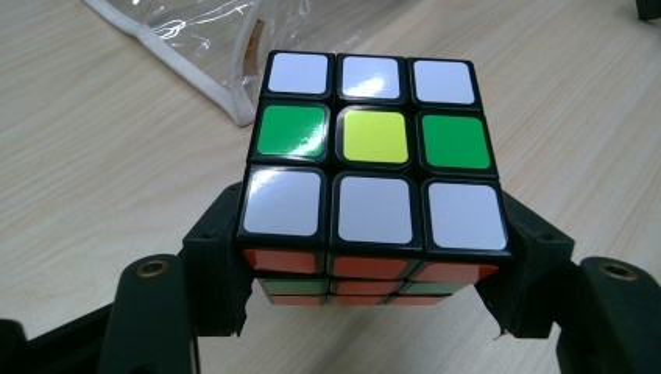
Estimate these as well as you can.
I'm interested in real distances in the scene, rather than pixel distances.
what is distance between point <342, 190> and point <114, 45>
24.0 centimeters
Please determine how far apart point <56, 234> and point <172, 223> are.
5.5 centimeters
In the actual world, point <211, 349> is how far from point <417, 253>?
11.0 centimeters
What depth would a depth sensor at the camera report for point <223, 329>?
7.2 centimeters
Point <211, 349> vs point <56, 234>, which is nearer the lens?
point <211, 349>
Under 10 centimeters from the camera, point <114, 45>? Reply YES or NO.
NO
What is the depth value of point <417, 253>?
6.8 centimeters
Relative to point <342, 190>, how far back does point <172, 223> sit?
9.1 centimeters
